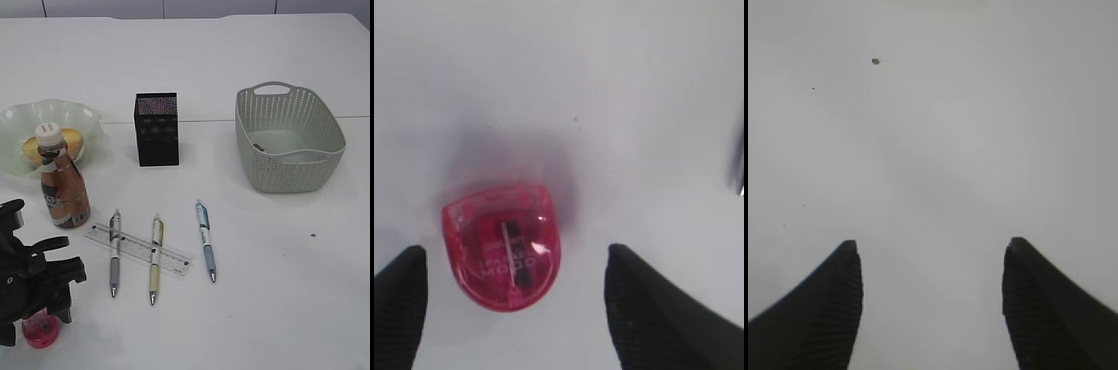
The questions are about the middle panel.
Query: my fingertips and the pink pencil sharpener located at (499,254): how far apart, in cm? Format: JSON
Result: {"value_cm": 0.8}
